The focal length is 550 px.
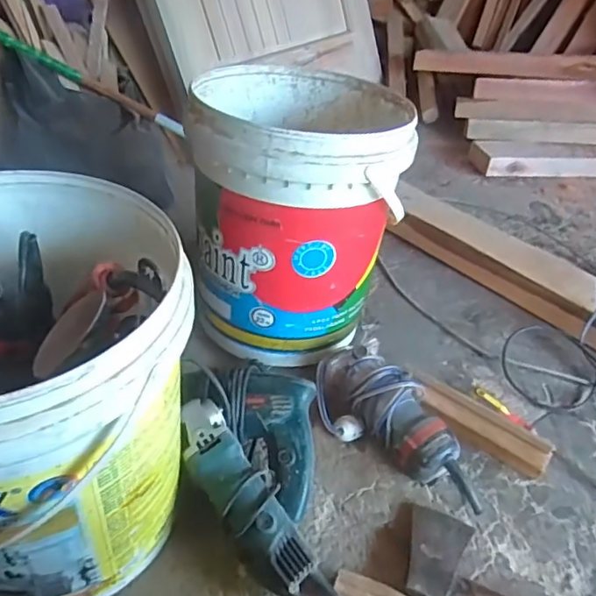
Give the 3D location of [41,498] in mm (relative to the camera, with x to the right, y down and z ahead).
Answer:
(-199, 156, 426)

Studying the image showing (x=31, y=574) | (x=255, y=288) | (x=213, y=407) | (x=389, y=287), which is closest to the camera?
(x=31, y=574)

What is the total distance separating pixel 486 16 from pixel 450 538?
1.69 metres

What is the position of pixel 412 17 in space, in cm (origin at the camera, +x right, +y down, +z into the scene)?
(37.2, -90.9, 178.0)

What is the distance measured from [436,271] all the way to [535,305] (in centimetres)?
19.2

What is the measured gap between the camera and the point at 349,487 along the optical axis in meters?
0.72

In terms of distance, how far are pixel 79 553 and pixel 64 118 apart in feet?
2.53

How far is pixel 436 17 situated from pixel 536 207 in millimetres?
886

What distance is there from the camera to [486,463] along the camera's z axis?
30.16 inches

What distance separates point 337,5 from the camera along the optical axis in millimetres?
1554

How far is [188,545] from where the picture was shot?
0.64 metres

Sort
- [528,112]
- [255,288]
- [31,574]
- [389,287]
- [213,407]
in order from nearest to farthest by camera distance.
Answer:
[31,574] → [213,407] → [255,288] → [389,287] → [528,112]

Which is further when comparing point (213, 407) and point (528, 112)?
point (528, 112)

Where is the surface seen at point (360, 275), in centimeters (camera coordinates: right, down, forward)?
(8.9, -3.2, 77.8)

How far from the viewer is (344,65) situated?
5.159ft

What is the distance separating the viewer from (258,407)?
2.286 feet

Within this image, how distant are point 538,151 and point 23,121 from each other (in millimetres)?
1199

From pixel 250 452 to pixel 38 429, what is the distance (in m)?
0.41

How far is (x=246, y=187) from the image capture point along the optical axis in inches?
26.04

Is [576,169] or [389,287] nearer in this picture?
[389,287]

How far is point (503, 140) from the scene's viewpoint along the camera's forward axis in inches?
57.81

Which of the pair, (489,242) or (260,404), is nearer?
(260,404)

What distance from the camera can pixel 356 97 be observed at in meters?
0.85
